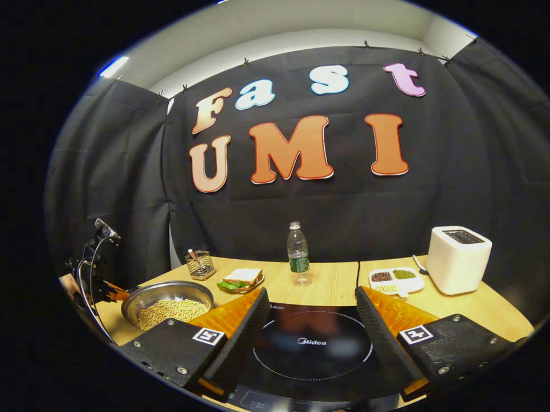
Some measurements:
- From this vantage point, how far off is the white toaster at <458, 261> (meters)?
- 0.206 m
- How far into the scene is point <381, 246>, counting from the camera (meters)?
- 0.591 m
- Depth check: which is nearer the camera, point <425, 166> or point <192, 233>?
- point <425, 166>
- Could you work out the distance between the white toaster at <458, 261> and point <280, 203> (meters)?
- 0.630 m
